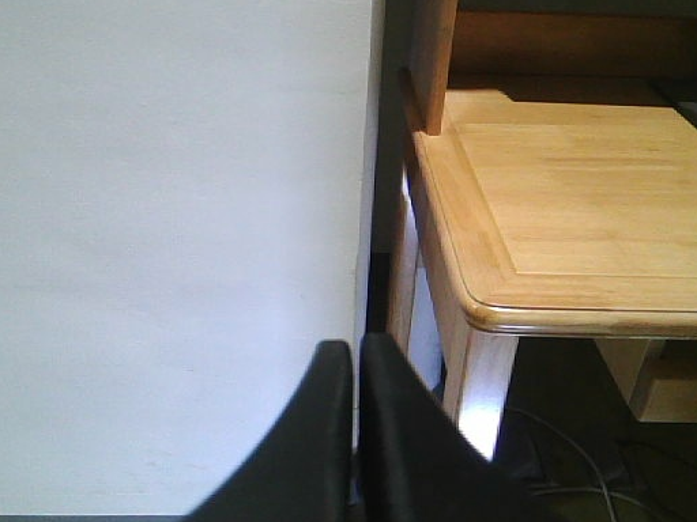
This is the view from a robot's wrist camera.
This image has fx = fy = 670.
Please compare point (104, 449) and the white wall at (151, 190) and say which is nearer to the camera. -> I'd say the white wall at (151, 190).
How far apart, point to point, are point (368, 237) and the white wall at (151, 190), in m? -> 0.246m or so.
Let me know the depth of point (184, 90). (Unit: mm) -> Depth: 670mm.
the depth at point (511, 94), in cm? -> The depth is 82.5cm.
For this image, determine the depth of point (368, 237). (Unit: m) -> 0.776m from the camera.
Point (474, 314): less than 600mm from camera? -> Yes
